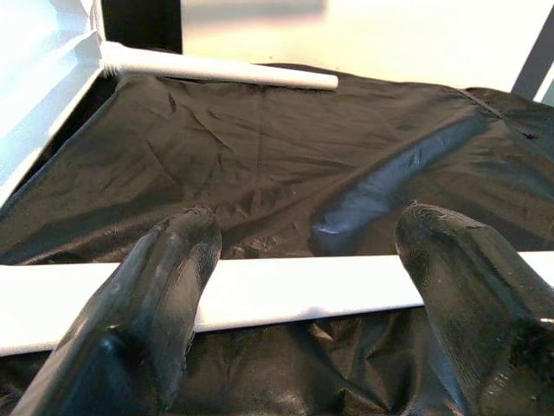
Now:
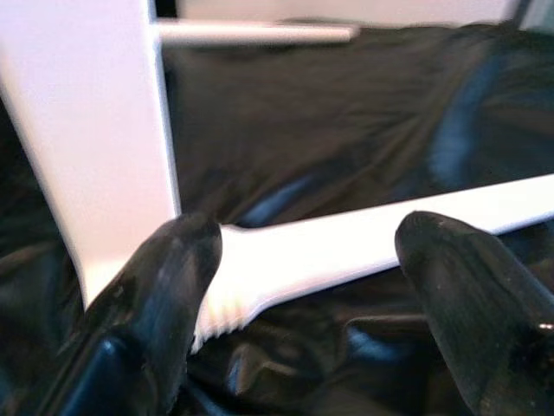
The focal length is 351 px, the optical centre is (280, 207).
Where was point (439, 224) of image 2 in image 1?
on the gripper
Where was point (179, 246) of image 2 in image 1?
on the gripper
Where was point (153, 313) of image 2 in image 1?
on the gripper
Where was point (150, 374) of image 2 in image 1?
on the gripper
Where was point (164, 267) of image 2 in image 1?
on the gripper
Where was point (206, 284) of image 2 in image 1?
on the gripper
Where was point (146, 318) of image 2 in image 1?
on the gripper
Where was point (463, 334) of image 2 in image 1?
on the gripper
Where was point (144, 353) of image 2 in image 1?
on the gripper
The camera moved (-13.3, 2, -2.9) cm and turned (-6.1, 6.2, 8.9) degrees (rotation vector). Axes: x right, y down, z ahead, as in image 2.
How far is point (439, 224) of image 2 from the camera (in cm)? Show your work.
In image 1: it moves with the camera, so can't triangulate
Estimated depth ≈ 8.2 cm
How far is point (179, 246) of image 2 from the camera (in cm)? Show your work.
In image 1: it moves with the camera, so can't triangulate
Estimated depth ≈ 7.5 cm
